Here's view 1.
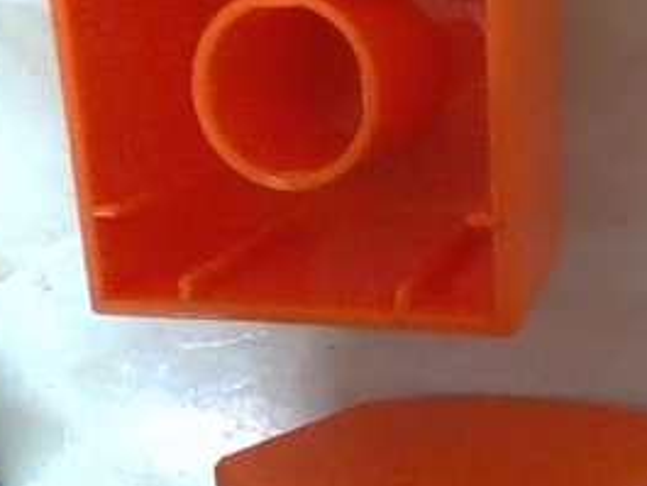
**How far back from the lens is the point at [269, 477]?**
About 8.1 cm.

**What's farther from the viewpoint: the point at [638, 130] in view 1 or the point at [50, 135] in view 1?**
The point at [50, 135] in view 1.

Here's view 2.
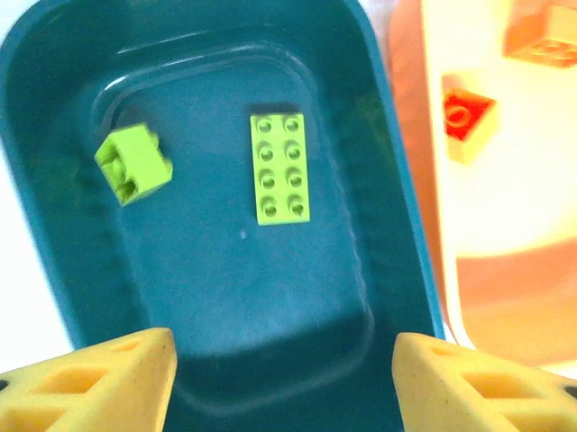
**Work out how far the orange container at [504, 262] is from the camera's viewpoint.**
About 24.6 cm.

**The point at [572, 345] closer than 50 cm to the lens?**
Yes.

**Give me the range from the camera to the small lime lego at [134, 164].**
About 17.7 cm.

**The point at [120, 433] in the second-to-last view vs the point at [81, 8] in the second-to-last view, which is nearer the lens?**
The point at [81, 8] in the second-to-last view.

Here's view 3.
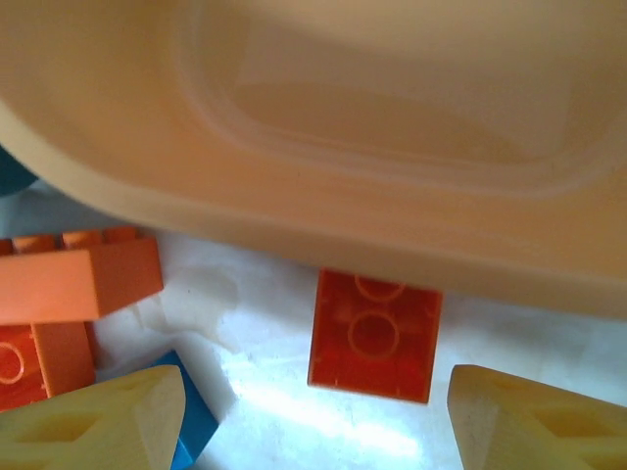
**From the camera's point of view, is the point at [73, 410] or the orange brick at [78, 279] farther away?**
The orange brick at [78, 279].

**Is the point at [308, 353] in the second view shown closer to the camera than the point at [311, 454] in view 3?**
No.

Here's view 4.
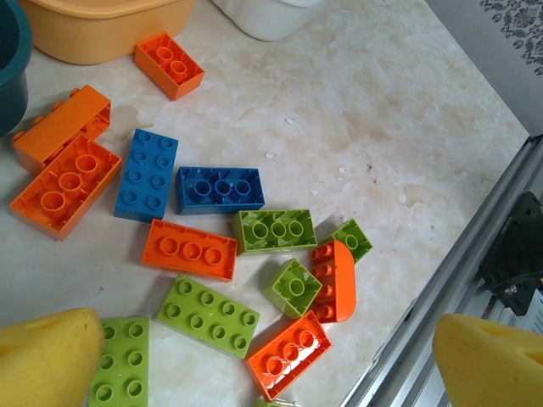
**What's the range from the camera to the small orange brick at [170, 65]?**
About 27.1 cm.

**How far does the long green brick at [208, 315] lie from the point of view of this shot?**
About 21.7 cm.

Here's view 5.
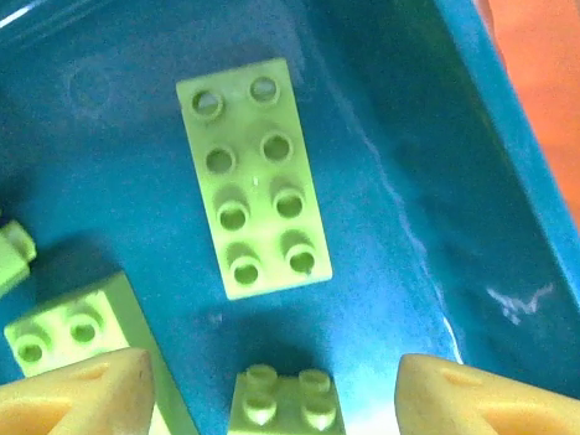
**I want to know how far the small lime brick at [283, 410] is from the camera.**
About 13.4 cm.

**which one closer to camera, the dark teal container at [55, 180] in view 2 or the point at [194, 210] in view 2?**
The dark teal container at [55, 180] in view 2.

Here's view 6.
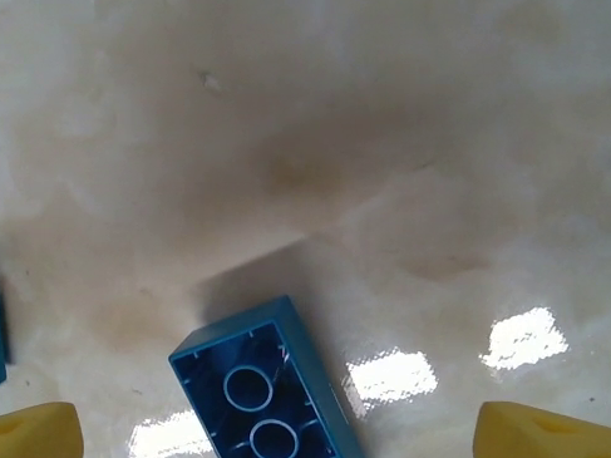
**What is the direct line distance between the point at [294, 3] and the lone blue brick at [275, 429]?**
About 11.4 cm.

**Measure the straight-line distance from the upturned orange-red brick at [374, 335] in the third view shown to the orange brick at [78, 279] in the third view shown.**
About 7.9 cm.

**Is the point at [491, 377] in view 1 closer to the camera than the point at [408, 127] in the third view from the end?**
Yes.

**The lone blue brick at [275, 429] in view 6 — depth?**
About 13.4 cm.

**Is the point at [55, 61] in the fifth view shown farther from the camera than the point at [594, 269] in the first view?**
Yes.

